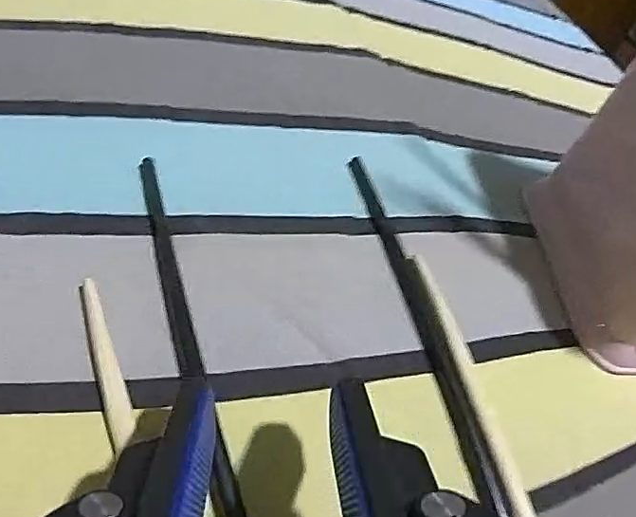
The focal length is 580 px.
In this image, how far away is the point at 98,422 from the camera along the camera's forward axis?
126 mm

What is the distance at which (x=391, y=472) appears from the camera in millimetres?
89

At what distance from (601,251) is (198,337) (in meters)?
0.157

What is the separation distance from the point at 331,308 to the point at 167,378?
55mm

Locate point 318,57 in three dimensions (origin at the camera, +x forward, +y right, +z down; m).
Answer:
(0.261, 0.001, -0.094)

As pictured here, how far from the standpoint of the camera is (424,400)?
166 mm

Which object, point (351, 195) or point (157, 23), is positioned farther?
point (157, 23)

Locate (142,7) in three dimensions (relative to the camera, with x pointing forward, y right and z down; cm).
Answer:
(23.6, -7.8, -11.3)

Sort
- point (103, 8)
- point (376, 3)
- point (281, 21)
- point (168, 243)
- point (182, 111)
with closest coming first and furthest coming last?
point (168, 243), point (182, 111), point (103, 8), point (281, 21), point (376, 3)

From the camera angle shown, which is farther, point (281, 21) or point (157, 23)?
point (281, 21)

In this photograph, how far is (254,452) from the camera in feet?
0.449

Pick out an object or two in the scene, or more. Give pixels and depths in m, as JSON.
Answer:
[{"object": "black chopstick", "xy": [174, 285], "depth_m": 0.157}, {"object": "wooden chopstick", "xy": [108, 351], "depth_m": 0.136}]

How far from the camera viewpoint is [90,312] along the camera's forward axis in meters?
0.140

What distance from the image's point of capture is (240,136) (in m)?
0.206

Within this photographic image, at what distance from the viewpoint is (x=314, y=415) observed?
0.491 feet

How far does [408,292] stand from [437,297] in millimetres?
11

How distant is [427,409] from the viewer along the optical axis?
16.5 cm

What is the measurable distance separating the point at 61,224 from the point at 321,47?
16.4cm
